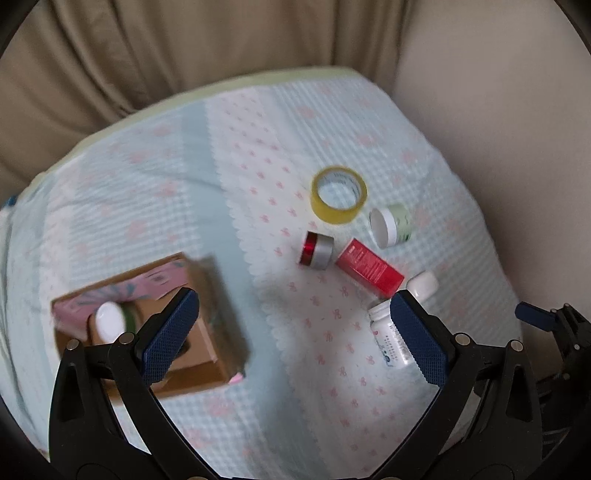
What distance separates the white case located at x=423, y=283 from the red-and-silver jar located at x=317, y=250?
=> 19.7 cm
Now determine: the surface at x=344, y=46 or the yellow tape roll located at x=339, y=199, which is farther from the camera?
=> the surface at x=344, y=46
The red-and-silver jar located at x=317, y=250 — depth?
=> 32.2 cm
How much distance separates the camera from the surface at x=176, y=200?
=> 40.6 cm
